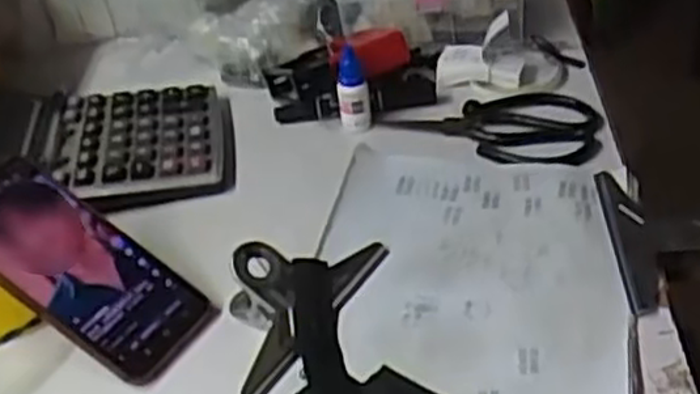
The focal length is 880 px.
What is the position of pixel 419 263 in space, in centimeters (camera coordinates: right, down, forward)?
(4.8, 4.5, 59.4)

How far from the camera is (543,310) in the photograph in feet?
1.772

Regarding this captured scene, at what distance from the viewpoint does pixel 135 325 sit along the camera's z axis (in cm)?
56.4

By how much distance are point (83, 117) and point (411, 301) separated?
34.8 centimetres

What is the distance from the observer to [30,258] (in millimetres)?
561

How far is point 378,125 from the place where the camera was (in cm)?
74.1

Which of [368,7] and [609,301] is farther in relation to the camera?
[368,7]

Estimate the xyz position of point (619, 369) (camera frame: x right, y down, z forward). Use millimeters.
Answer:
(157, 100, 497)

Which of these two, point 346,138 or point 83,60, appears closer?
point 346,138

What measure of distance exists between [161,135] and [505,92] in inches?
11.47

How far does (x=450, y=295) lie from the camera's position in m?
0.566

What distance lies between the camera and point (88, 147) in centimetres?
72.9

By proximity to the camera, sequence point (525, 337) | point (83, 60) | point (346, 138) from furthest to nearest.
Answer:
1. point (83, 60)
2. point (346, 138)
3. point (525, 337)

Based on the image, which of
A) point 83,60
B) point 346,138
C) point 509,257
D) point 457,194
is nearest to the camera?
point 509,257

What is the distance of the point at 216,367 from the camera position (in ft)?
1.835

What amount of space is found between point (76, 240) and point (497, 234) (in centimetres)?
27.6

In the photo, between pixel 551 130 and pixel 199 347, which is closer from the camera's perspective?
pixel 199 347

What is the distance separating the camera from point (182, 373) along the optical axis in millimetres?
552

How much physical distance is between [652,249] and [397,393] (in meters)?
0.209

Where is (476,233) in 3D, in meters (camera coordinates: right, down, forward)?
(0.089, 0.026, 0.612)

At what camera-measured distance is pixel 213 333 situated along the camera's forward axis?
57.5cm

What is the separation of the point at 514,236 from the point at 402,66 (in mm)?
255

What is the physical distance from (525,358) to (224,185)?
0.288m
